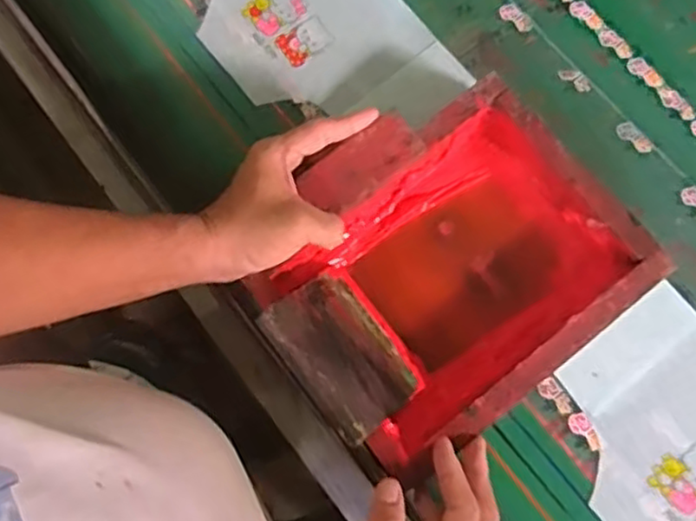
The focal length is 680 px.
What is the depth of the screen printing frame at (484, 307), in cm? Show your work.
Opposite edges: (302, 386), (572, 157)
True size ≈ 28.1 cm
Size in pixels = sqrt((572 - 302)^2 + (386 - 157)^2) = 354 px
Depth = focal length * true size / size in pixels = 680 * 28.1 / 354 = 54.0 cm
